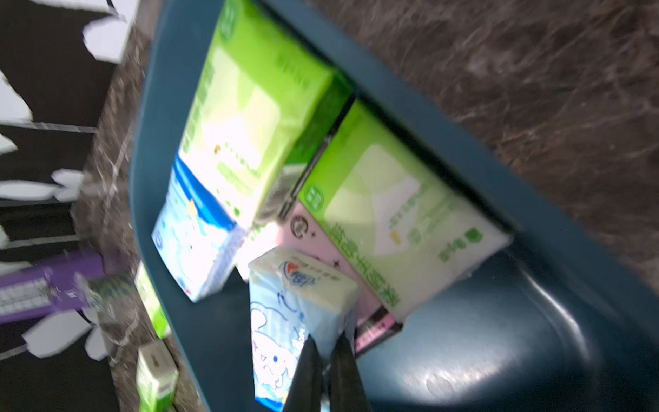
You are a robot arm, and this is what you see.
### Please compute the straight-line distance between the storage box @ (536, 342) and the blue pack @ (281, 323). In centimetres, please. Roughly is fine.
The Euclidean distance from the storage box @ (536, 342) to the blue pack @ (281, 323) measures 10 cm.

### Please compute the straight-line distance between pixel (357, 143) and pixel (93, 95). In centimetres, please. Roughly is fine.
The Euclidean distance from pixel (357, 143) to pixel (93, 95) measures 49 cm.

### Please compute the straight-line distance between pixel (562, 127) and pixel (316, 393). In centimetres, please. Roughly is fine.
The Euclidean distance from pixel (562, 127) to pixel (316, 393) measures 12 cm.

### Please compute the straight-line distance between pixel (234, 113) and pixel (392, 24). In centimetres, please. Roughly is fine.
The Euclidean distance from pixel (234, 113) to pixel (392, 24) measures 9 cm.

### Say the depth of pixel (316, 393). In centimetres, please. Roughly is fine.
The distance between the lens and pixel (316, 393) is 6 cm.

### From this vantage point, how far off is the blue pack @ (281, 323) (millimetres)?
Looking through the camera, the blue pack @ (281, 323) is about 96 mm away.

